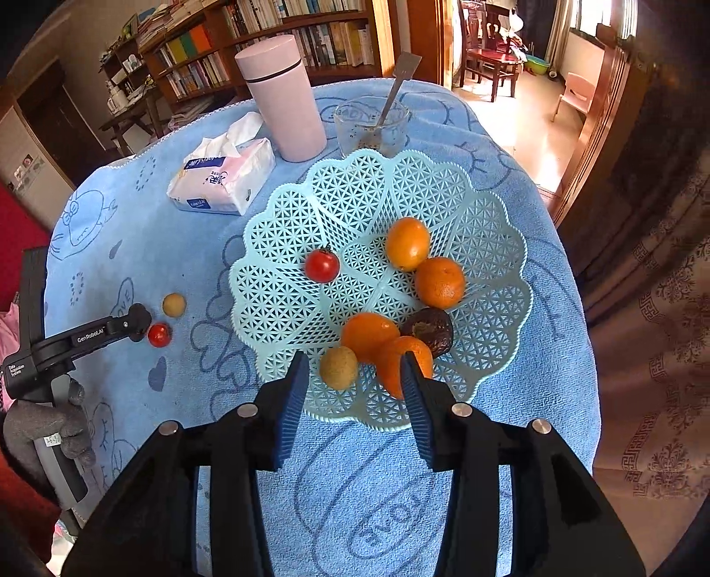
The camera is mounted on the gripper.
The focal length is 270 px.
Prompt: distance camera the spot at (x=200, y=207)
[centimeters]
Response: Around 28.4 centimeters.

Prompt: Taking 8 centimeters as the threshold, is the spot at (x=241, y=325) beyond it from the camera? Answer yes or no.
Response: Yes.

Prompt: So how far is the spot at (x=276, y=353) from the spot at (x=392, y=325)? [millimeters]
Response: Around 83 millimeters.

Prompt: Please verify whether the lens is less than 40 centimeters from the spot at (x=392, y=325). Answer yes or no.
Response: Yes.

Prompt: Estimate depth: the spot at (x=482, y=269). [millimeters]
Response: Around 195 millimeters.

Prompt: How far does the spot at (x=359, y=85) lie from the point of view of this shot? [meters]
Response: Around 0.335 meters.

